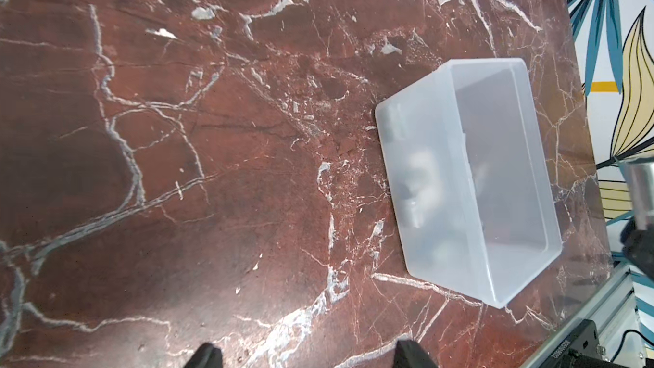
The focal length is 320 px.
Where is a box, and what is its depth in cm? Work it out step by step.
Pixel: (446, 66)
Endpoints: (445, 63), (494, 307)
Span in the image = √((494 - 445)² + (307 - 63)²) = 249 px
True span ≈ 14.0 cm
Distance = focal length × true span / span in the image = 320 × 14.0 / 249 = 18.0 cm
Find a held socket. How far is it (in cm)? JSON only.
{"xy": [651, 194], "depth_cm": 15.7}
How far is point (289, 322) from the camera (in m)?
0.197
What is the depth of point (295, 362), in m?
0.196
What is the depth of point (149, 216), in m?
0.161
